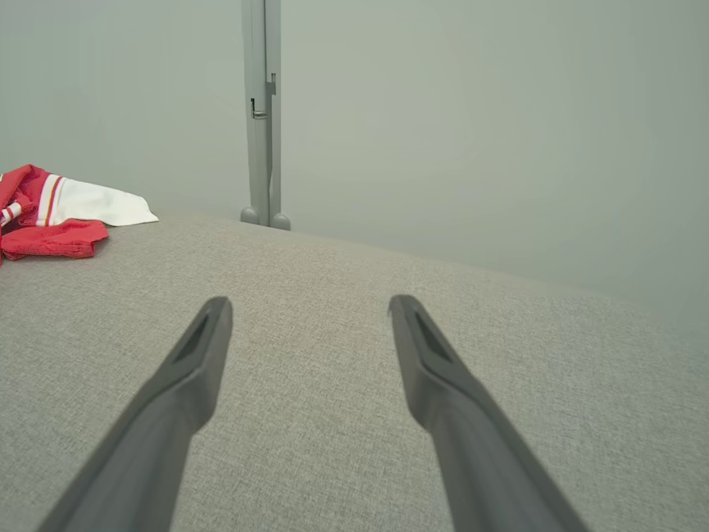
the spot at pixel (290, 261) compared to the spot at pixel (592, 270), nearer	The spot at pixel (290, 261)
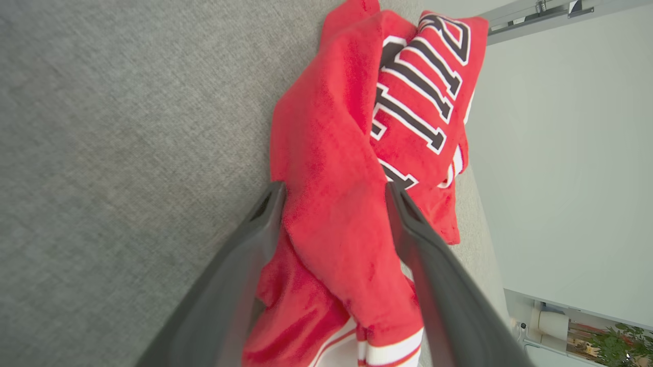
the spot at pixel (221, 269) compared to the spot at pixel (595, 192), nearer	The spot at pixel (221, 269)
